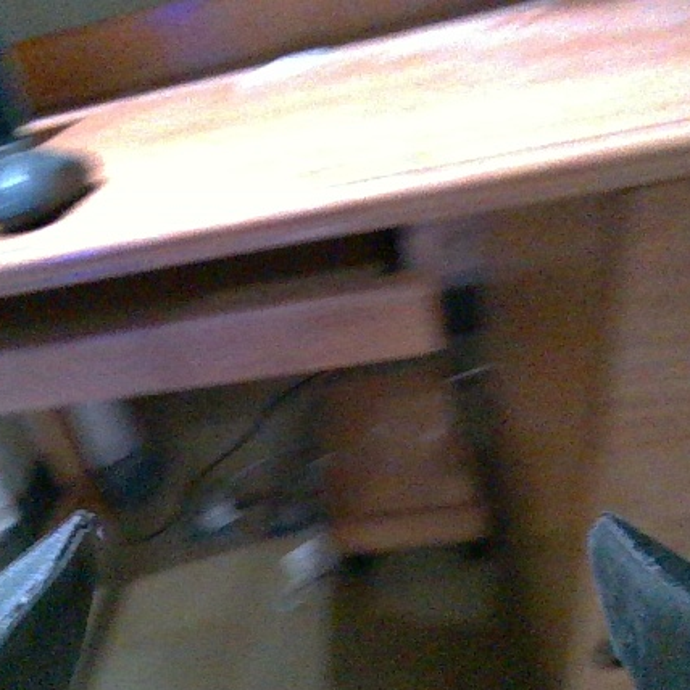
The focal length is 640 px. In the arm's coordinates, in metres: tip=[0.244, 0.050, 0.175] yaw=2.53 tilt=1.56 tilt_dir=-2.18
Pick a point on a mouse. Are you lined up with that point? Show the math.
Mouse: at (26, 186)
Where the gripper would land, going straight down: (373, 676)
Offset right in the image ~ -0.174 m
Offset up in the image ~ 0.336 m
Image right, in the arm's axes = (cos(yaw), sin(yaw)) = (cos(2.53), sin(2.53)) = (-0.819, 0.574)
Image up, in the arm's axes = (-sin(yaw), cos(yaw)) = (-0.574, -0.819)
Move = offset right * image right + offset up * image up = -0.174 * (-0.819, 0.574) + 0.336 * (-0.574, -0.819) = (-0.050, -0.375) m
New position = tip + move = (0.244, 0.050) + (-0.050, -0.375) = (0.194, -0.325) m
Length of the move = sqrt((-0.050)**2 + (-0.375)**2) = 0.378 m
Lined up (within 0.02 m)? 0.378 >= 0.02, so no
